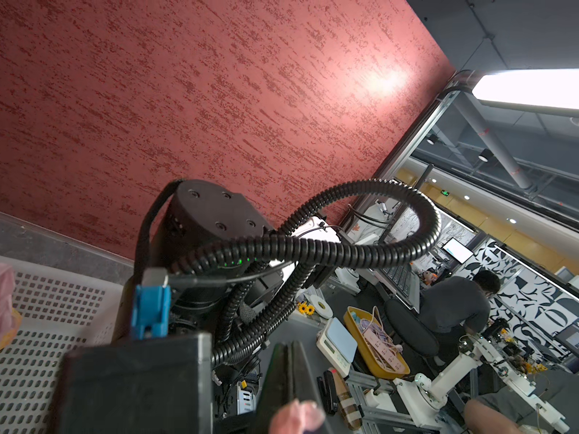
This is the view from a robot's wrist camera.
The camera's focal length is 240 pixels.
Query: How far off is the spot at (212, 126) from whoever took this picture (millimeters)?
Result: 643 mm.
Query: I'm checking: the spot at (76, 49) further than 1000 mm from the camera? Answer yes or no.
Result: No
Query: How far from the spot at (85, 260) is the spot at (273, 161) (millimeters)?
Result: It's about 539 mm.
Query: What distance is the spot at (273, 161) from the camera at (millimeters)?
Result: I'd estimate 716 mm.
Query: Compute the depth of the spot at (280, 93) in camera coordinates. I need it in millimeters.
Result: Approximately 640 mm.
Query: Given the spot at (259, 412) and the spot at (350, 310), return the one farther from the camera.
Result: Farther: the spot at (350, 310)
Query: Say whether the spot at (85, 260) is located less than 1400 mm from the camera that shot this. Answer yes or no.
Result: Yes
